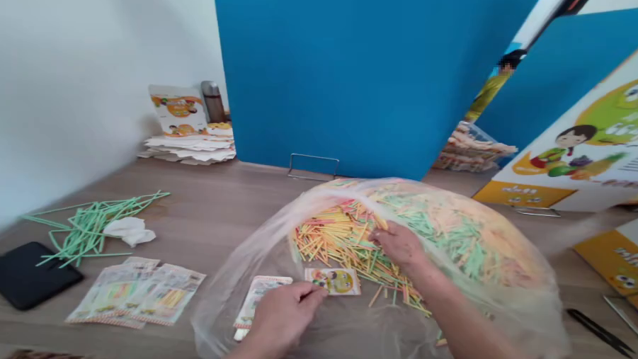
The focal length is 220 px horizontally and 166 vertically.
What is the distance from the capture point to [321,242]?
468 millimetres

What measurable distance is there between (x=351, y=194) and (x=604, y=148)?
0.622m

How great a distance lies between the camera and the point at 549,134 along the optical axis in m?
0.502

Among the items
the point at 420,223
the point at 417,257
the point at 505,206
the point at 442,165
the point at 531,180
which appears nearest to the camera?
the point at 417,257

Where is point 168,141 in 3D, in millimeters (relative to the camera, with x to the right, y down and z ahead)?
(-457, -148, 720)

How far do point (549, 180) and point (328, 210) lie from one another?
0.659 metres

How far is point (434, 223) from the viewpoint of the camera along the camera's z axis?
1.533 feet

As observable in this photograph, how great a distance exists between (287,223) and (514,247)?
524mm

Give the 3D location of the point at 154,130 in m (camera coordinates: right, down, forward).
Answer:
(-0.540, -0.209, 0.786)

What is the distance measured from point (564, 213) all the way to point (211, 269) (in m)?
1.111

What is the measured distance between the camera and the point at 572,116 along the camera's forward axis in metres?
0.468

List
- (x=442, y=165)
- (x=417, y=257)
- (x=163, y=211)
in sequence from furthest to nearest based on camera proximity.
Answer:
(x=442, y=165) > (x=163, y=211) > (x=417, y=257)

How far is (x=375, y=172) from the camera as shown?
694 mm

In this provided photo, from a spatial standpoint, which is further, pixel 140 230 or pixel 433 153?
pixel 433 153

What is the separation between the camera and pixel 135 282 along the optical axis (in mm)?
350

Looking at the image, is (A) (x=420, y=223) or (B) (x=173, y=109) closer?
(A) (x=420, y=223)

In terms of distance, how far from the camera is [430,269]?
0.282m

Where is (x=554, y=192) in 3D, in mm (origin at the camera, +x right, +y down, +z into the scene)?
(726, 52, 647)

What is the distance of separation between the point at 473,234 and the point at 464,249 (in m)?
0.064

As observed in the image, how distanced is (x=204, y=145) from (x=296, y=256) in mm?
548

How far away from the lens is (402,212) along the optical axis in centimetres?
48.9

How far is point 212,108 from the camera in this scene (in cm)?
101.4

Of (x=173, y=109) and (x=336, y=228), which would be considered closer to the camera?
(x=336, y=228)
